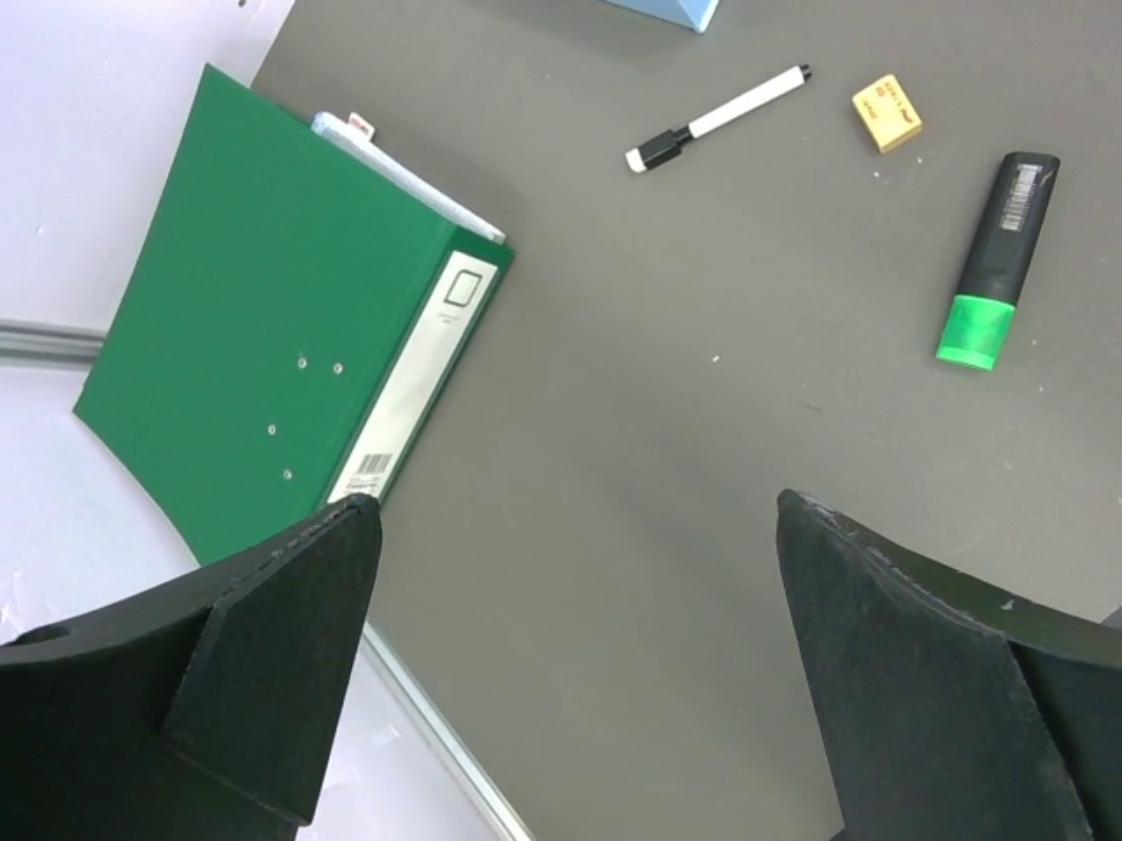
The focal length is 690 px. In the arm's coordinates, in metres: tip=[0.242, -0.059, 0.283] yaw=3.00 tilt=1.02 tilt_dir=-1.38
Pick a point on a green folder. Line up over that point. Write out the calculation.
Green folder: pixel (302, 307)
Spot straight below the gripper: (801, 482)
Error right in the picture ≈ -0.299 m
Error up in the picture ≈ 0.115 m
Picture right, in the arm's axes = (cos(yaw), sin(yaw)) = (cos(3.00), sin(3.00)) = (-0.990, 0.141)
Picture up, in the arm's axes = (-sin(yaw), cos(yaw)) = (-0.141, -0.990)
Move = error right × picture right + error up × picture up = -0.299 × (-0.990, 0.141) + 0.115 × (-0.141, -0.990) = (0.280, -0.156) m
New position = tip + move = (0.242, -0.059) + (0.280, -0.156) = (0.522, -0.215) m
Distance to move = √(0.280² + (-0.156)²) = 0.321 m
Lined up before moving (within 0.02 m)? 0.321 ≥ 0.02, so no
